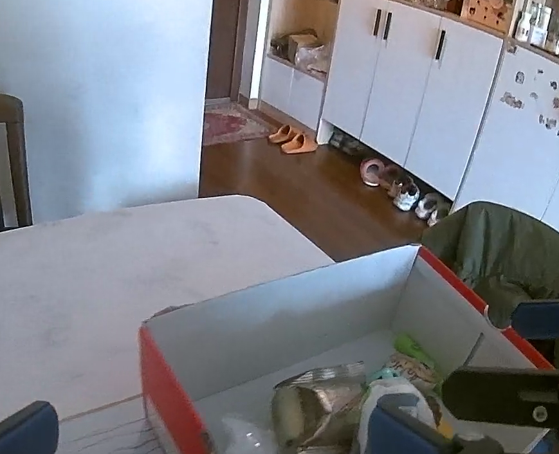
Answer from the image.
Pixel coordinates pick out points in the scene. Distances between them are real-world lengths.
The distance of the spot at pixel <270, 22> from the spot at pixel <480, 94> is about 1.57 m.
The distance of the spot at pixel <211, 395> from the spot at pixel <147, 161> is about 1.10 m.
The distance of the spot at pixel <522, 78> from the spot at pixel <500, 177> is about 0.44 m.
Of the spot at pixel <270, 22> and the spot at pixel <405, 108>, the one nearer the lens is the spot at pixel <405, 108>.
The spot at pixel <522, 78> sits 1.71 m from the camera.
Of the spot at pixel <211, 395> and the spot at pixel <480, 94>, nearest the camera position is the spot at pixel <211, 395>.
